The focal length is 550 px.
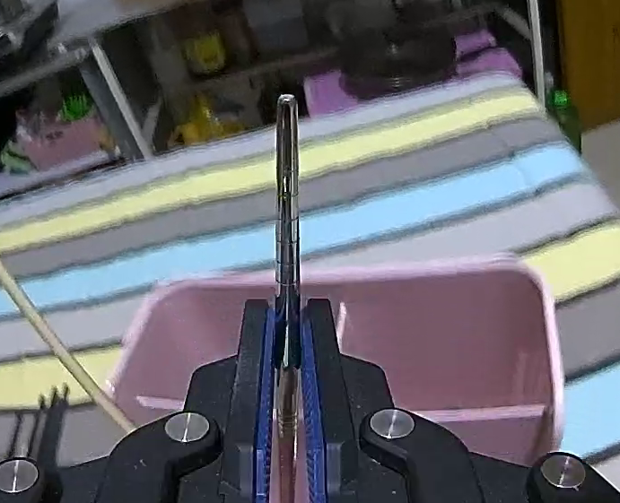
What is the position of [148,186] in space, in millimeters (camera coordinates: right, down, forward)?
(-165, -65, 545)

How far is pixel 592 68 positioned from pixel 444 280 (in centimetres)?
146.8

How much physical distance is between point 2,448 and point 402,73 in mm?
1157

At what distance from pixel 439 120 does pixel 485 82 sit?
0.082 metres

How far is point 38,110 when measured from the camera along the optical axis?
122.8 cm

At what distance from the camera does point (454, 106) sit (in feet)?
1.661

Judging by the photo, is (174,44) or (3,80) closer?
(3,80)

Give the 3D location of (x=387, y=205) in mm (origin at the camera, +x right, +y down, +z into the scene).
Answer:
(60, -35, 427)

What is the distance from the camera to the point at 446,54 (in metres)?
1.238

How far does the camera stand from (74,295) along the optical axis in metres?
0.446

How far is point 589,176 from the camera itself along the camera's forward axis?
0.382 metres

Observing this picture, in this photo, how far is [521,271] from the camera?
0.576 feet

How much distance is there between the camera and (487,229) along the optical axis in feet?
1.243

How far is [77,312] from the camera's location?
428 mm

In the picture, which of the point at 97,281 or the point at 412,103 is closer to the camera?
the point at 97,281

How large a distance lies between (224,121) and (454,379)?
148.1 centimetres

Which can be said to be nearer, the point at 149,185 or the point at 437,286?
the point at 437,286
